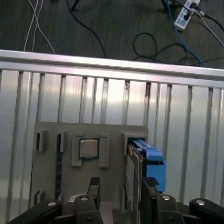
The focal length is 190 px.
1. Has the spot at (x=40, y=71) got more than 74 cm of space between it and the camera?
no
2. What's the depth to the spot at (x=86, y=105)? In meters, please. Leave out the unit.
0.345
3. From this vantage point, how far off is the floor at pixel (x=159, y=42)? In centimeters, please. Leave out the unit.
121.0
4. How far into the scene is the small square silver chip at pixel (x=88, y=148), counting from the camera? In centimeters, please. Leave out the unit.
32.4
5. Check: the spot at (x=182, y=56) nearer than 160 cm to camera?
yes
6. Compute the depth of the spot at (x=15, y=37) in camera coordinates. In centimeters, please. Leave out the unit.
119.2
